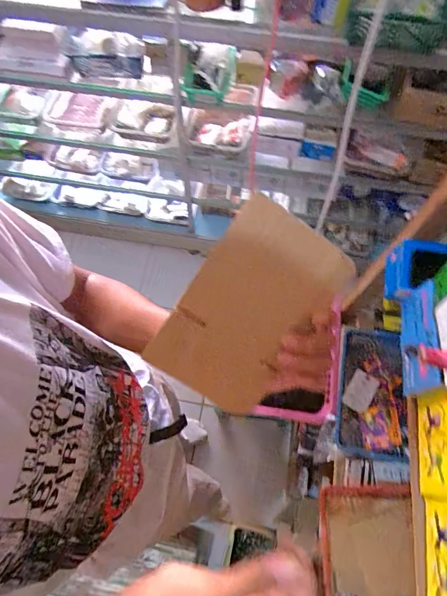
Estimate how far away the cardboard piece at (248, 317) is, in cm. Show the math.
Edges: (305, 223), (192, 389)
True size ~ 17.4 cm
Apparent size = sqrt((305 - 192)**2 + (389 - 223)**2) = 201 px
Focal length ~ 360 px
Distance from the camera = focal length * true size / apparent size = 360 * 17.4 / 201 = 31.2 cm
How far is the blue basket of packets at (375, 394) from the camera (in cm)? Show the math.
Edges: (377, 330), (371, 458)
True size ~ 30.5 cm
Apparent size = sqrt((377 - 371)**2 + (458 - 330)**2) = 128 px
Distance from the camera = focal length * true size / apparent size = 360 * 30.5 / 128 = 85.8 cm
